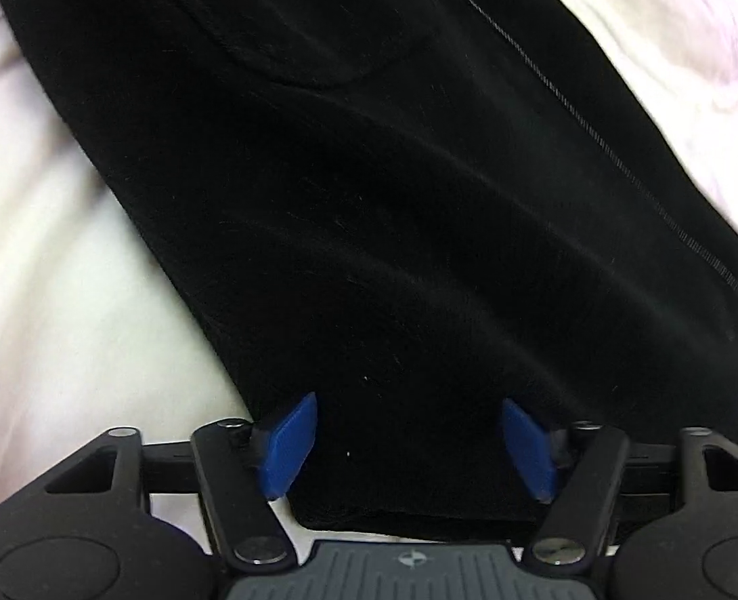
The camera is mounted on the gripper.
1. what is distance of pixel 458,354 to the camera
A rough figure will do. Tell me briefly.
The camera is 6 inches from pixel 458,354.
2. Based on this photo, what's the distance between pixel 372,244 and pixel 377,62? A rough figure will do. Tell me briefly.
approx 3 inches
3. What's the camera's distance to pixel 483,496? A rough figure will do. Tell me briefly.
Roughly 6 inches.
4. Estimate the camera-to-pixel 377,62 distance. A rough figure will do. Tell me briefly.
Approximately 7 inches.
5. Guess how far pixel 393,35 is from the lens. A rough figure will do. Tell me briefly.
Looks like 8 inches.
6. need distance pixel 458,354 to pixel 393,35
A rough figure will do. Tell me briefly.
About 5 inches apart.
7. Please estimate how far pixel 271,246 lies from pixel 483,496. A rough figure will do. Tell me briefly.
Somewhere around 4 inches.
